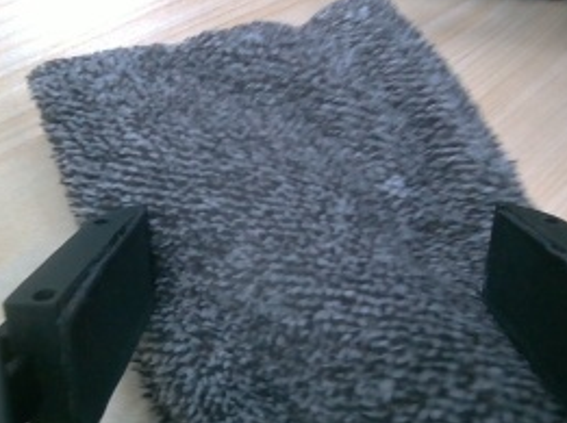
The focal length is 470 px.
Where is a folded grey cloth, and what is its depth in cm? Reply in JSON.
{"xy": [292, 237], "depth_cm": 10.1}
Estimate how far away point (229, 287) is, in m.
0.095
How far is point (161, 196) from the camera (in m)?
0.102
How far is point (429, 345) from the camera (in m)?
0.089
